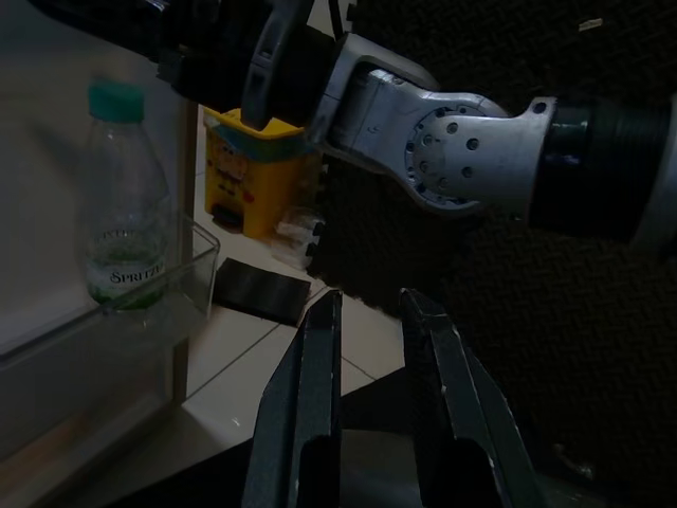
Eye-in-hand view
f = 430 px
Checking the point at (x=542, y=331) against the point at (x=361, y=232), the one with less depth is the point at (x=542, y=331).
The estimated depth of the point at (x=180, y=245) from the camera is 14.7 in.
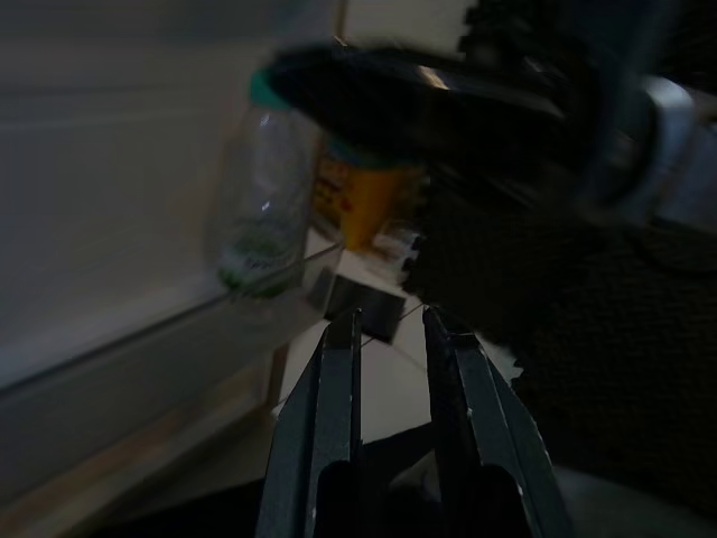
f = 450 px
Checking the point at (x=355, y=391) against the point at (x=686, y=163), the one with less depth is the point at (x=355, y=391).
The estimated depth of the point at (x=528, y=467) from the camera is 2.7 in.
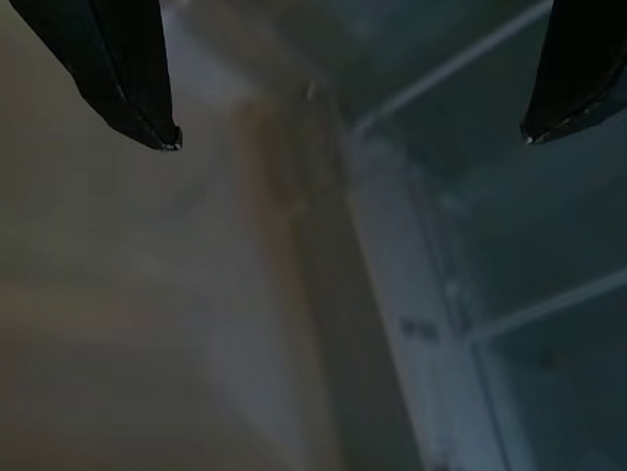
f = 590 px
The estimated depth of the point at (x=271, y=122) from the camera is 18.1 in.
